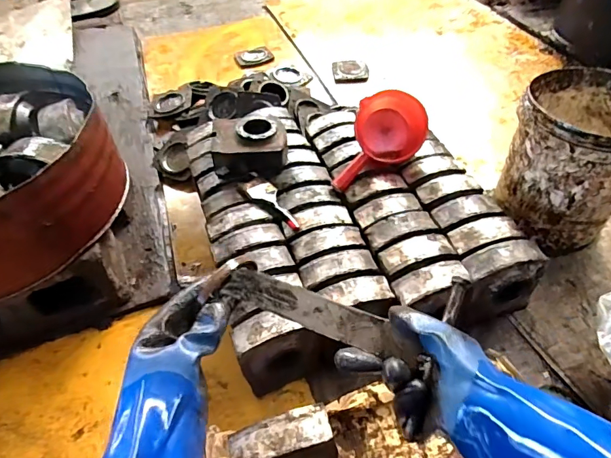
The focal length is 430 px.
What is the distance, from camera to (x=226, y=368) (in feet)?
2.847

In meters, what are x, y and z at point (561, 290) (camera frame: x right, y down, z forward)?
(0.564, 0.135, 0.918)

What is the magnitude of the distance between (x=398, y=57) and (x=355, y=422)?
1.371 m

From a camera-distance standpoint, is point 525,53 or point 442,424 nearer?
point 442,424

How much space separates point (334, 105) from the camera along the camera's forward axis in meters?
1.431

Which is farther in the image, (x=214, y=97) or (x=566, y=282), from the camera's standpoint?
(x=214, y=97)

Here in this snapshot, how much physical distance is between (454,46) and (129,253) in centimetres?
140.6

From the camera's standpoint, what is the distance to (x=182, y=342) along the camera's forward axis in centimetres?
38.6

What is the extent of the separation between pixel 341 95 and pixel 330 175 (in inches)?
24.09

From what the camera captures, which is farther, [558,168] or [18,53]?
[18,53]

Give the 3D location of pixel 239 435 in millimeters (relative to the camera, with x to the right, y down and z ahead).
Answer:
(-98, 309, 642)

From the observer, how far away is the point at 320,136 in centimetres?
111.2

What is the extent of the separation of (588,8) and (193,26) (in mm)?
1522

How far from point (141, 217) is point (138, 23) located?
121.5 centimetres

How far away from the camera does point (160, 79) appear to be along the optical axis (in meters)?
1.608

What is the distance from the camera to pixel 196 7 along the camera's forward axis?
6.826 feet

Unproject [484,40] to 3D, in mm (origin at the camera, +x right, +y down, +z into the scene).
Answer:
(696, -729, 1616)

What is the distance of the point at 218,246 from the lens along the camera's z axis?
35.11 inches

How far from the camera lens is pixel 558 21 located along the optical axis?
1.544 meters

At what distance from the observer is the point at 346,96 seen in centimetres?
151.6

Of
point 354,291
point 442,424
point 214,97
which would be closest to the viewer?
point 442,424

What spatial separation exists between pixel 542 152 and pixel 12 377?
3.856 feet

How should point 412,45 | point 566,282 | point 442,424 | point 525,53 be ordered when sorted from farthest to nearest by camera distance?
point 412,45 > point 525,53 > point 566,282 > point 442,424
